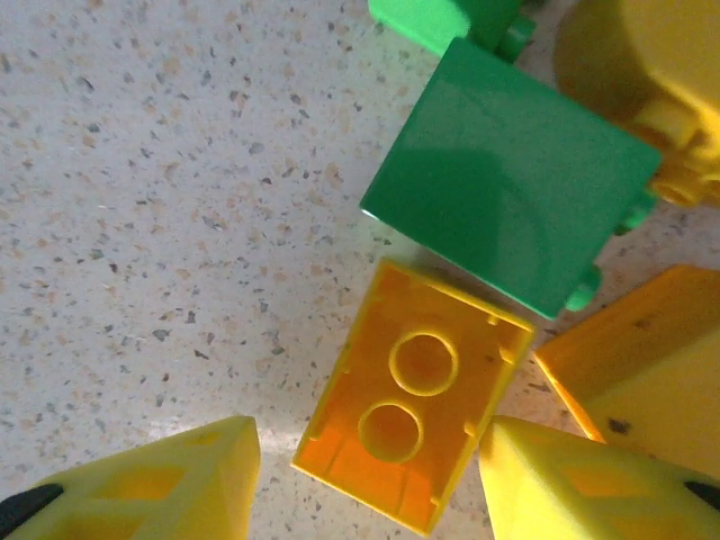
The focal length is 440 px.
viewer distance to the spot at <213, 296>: 11.2 cm
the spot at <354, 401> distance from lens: 9.5 cm
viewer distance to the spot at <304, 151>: 10.5 cm
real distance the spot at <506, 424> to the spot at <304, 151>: 7.4 cm
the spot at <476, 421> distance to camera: 9.0 cm
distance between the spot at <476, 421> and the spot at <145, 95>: 10.8 cm
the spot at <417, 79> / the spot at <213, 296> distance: 7.2 cm
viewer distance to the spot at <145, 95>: 10.7 cm
